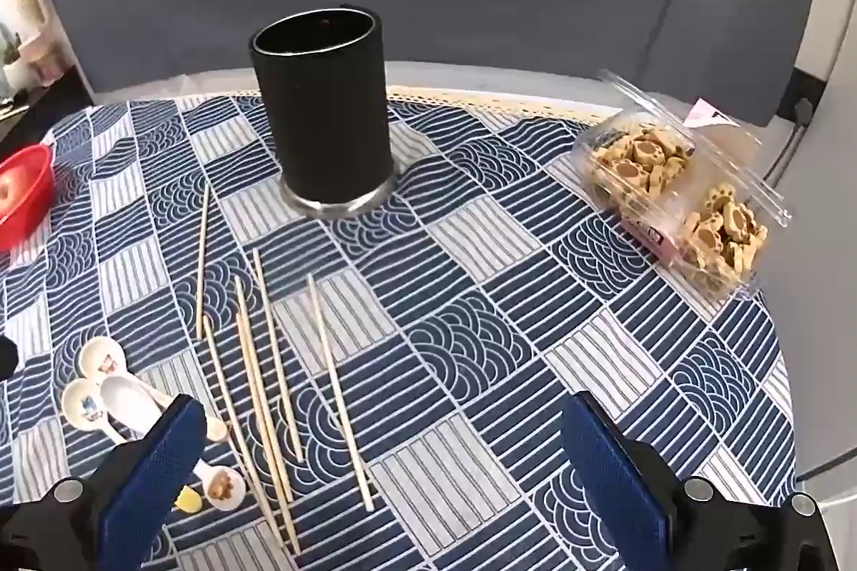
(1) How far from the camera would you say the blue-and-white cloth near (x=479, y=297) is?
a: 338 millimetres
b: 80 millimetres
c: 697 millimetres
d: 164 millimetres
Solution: a
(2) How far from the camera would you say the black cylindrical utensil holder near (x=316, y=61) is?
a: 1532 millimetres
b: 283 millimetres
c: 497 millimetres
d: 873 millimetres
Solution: b
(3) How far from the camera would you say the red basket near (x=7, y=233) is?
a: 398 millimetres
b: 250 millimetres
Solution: a
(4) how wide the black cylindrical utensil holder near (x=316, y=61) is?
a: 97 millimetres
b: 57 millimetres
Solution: a
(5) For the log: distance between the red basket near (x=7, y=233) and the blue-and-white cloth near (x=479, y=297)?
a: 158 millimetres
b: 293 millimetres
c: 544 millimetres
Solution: c
